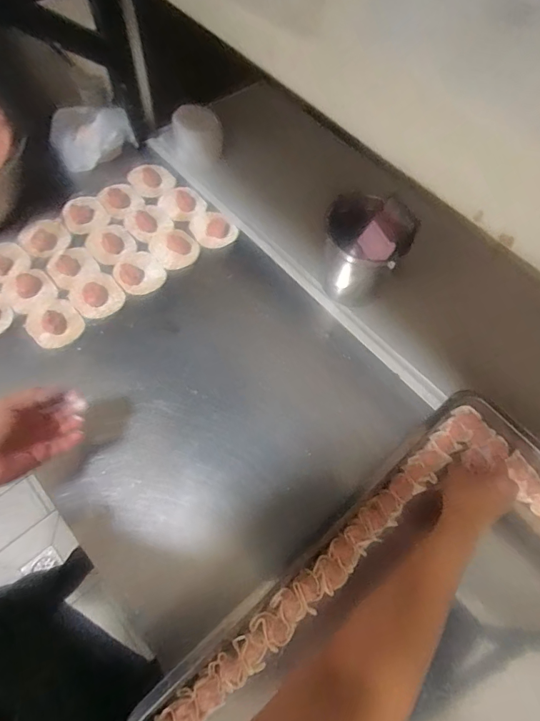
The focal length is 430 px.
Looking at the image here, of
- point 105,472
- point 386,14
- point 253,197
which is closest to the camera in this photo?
point 386,14

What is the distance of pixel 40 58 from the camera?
0.907m

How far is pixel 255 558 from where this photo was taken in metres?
0.535

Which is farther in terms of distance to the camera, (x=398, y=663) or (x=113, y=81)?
(x=113, y=81)

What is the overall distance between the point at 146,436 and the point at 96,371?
125mm

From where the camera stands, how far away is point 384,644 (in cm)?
34.5

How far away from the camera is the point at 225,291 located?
713mm

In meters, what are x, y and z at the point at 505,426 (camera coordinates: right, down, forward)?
(0.327, 0.091, 0.590)

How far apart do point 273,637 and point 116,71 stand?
89.1cm

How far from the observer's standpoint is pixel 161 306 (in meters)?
0.694

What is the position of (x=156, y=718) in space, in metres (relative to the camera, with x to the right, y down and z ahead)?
(-0.115, 0.363, 0.441)

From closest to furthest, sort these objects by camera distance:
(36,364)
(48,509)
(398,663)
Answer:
(398,663) < (36,364) < (48,509)

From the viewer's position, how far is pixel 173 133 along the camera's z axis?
2.816ft

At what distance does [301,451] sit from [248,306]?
0.249 metres

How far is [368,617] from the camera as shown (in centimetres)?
38.1

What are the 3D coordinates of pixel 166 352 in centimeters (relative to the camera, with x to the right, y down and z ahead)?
(-15.6, -1.2, 66.3)

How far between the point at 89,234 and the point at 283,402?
0.448 m

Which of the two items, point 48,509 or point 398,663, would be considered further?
point 48,509

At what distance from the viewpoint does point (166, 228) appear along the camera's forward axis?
0.773 meters

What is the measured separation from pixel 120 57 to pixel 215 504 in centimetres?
73.3

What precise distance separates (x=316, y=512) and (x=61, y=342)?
454 mm

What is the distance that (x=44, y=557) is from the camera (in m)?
1.261

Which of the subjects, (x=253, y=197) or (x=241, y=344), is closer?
(x=241, y=344)
